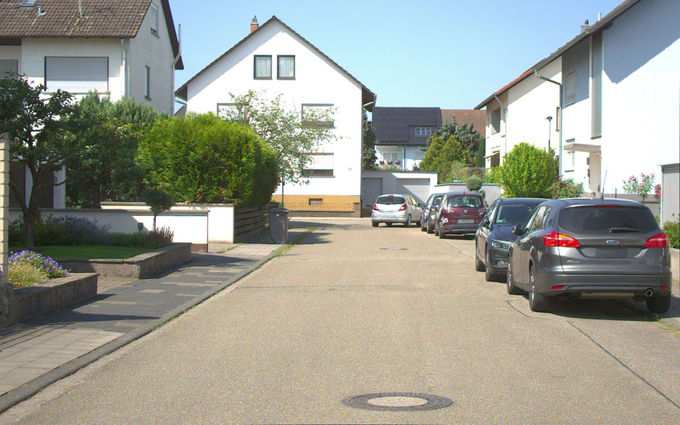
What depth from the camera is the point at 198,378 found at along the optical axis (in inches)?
399

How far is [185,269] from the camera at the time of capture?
902 inches

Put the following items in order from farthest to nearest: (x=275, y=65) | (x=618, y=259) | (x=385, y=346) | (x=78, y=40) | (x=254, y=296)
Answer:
(x=275, y=65), (x=78, y=40), (x=254, y=296), (x=618, y=259), (x=385, y=346)

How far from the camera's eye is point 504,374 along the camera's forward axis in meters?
10.3

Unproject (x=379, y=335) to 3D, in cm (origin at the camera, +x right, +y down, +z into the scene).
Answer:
(45, 135, 1301)

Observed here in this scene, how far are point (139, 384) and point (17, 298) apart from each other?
3961 millimetres

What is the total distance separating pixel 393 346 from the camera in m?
12.0

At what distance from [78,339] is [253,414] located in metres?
4.42

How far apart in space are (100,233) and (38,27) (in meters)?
23.1

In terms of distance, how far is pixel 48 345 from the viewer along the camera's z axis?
11849 mm

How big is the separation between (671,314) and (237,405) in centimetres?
854

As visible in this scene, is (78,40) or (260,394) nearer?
(260,394)

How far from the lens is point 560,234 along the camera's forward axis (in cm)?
1517

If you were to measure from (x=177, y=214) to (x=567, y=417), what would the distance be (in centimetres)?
2159

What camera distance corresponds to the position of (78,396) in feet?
30.4

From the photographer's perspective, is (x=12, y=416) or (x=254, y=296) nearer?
(x=12, y=416)

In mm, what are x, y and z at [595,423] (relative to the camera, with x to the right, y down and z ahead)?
(1741, 1443, 8185)

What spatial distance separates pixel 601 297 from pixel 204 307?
524 cm

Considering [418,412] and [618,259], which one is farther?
[618,259]

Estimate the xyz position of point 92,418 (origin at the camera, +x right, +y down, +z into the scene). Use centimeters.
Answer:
(-169, 144, 838)

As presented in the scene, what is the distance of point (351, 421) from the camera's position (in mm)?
8027

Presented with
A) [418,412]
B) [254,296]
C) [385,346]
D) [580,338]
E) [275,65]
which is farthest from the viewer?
[275,65]

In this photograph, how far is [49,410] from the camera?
8.74 meters
